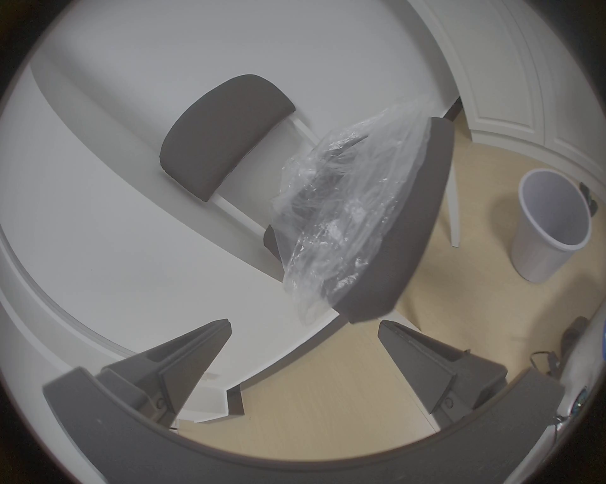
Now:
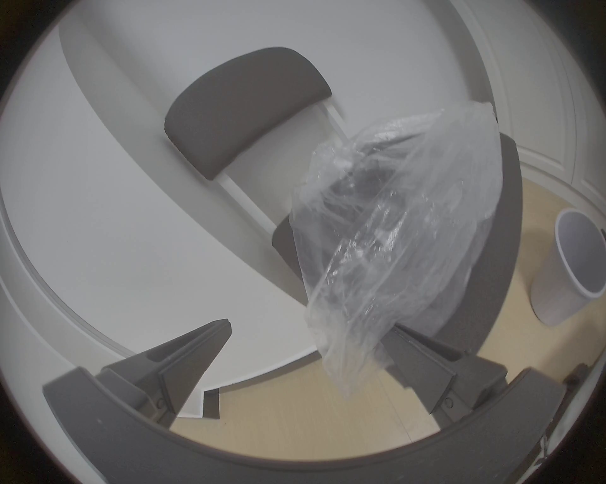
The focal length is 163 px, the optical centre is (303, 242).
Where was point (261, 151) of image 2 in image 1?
[244, 168]
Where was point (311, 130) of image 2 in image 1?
[284, 142]
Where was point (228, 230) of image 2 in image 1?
[227, 239]
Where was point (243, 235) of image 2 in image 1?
[239, 241]
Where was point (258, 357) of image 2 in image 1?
[268, 346]
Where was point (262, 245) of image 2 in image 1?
[255, 247]
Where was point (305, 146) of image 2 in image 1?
[280, 158]
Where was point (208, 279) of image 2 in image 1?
[216, 279]
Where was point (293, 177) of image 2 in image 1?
[275, 186]
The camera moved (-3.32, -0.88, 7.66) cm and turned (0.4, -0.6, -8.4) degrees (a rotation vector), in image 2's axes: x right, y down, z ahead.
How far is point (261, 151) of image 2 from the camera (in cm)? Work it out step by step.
Same point in image 1: (244, 168)
Lens distortion: too large to triangulate
Depth by eye ≈ 40.3 cm
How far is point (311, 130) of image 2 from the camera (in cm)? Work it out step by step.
Same point in image 1: (284, 142)
Lens distortion: too large to triangulate
Depth by eye ≈ 40.6 cm
